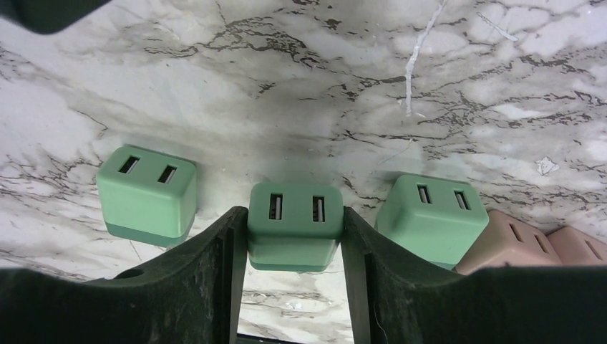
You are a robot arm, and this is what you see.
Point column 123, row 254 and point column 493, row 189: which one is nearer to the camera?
point column 493, row 189
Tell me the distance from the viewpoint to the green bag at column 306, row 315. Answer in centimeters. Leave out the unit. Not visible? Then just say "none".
none
